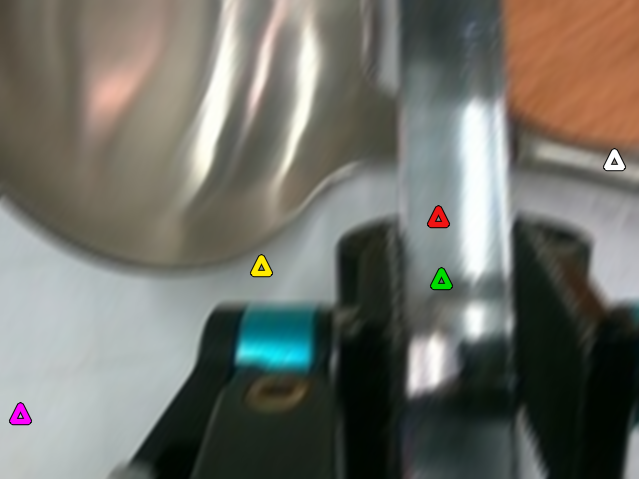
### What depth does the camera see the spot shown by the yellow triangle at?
Approx. 11.9 centimeters.

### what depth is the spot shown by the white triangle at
Approx. 9.2 centimeters.

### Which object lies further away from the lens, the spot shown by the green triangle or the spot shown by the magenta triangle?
The spot shown by the magenta triangle.

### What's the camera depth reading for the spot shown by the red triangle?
Approx. 9.0 centimeters.

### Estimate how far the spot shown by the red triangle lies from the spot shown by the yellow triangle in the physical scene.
Approx. 3.9 centimeters.

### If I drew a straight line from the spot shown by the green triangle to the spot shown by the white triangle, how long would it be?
Approx. 3.0 centimeters.

